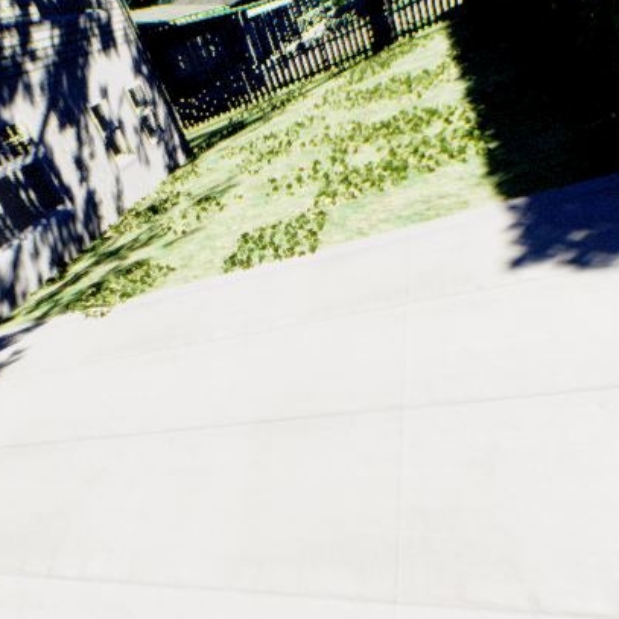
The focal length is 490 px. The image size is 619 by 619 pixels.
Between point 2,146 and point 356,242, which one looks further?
point 2,146

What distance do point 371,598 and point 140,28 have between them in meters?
29.3

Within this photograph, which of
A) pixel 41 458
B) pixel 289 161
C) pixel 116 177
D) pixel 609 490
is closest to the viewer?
pixel 609 490

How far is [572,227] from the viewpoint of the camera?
442 centimetres

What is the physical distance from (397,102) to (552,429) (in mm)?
9641

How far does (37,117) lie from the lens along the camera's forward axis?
32.6ft

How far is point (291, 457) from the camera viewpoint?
10.3 feet

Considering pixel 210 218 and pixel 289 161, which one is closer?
pixel 210 218

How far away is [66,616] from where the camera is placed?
2.59 meters

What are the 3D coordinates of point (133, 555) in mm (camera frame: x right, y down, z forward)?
(-1105, 1542, 2830)

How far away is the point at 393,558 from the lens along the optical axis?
7.77 ft

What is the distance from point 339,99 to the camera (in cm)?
1389

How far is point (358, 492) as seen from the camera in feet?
9.06

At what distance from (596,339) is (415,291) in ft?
4.81

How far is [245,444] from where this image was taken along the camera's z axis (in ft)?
11.1

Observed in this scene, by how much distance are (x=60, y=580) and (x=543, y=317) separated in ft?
12.0

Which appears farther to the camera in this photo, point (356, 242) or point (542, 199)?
point (356, 242)

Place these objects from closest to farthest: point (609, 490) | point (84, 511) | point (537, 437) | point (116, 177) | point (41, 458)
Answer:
1. point (609, 490)
2. point (537, 437)
3. point (84, 511)
4. point (41, 458)
5. point (116, 177)

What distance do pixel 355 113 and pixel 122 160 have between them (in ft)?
19.6

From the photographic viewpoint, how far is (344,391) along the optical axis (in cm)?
354

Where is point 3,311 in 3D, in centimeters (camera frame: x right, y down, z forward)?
(-555, 2, 821)

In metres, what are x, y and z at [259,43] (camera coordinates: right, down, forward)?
(-3.98, -19.70, 37.46)

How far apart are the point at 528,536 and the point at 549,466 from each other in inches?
16.6
